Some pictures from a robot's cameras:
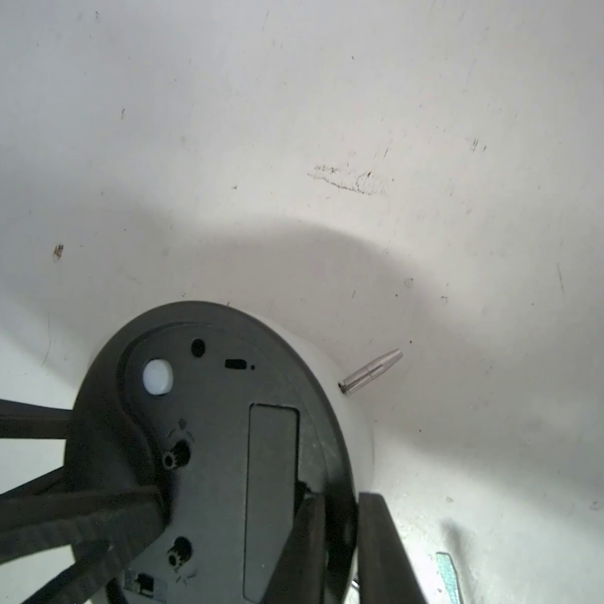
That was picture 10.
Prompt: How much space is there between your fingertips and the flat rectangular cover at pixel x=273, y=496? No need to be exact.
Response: It's 0.01 m.

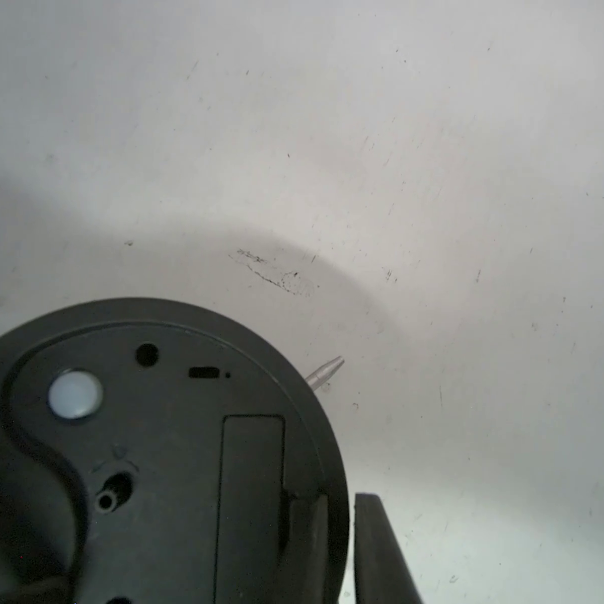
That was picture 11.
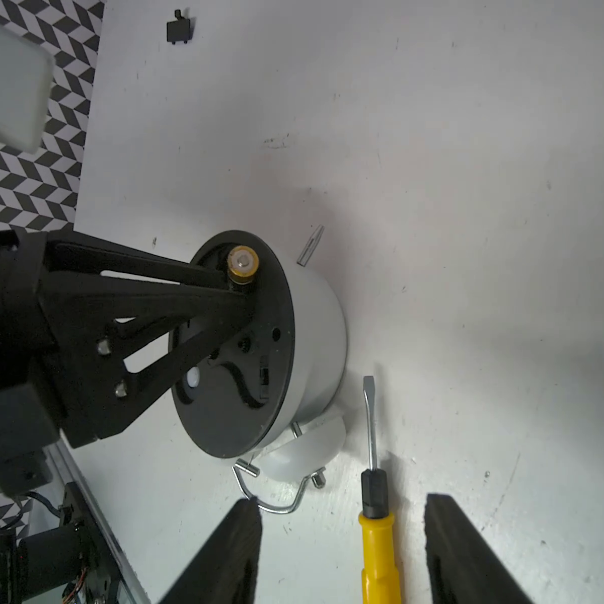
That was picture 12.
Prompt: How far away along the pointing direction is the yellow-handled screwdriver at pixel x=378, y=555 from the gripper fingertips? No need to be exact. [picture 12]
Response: Around 0.03 m to go.

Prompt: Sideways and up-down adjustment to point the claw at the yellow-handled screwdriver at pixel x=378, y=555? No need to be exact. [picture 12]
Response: Shift 0.03 m right and 0.08 m down.

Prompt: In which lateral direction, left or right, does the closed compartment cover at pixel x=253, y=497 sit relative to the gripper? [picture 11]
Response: Left, that's it.

